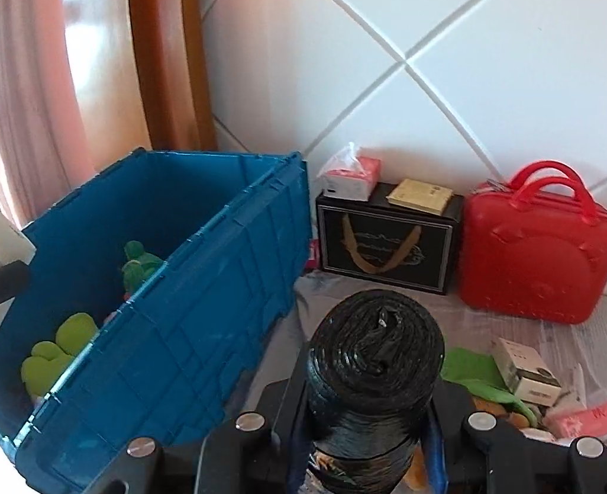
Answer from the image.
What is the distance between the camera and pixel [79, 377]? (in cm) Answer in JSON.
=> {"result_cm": 25.8}
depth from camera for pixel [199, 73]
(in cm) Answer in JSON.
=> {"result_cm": 72.1}
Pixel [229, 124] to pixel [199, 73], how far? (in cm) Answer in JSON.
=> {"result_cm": 16.8}
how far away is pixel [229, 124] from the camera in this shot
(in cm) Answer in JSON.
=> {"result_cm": 85.9}
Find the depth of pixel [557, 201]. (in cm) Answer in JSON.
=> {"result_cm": 51.9}
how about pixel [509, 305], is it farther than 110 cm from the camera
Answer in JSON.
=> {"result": false}
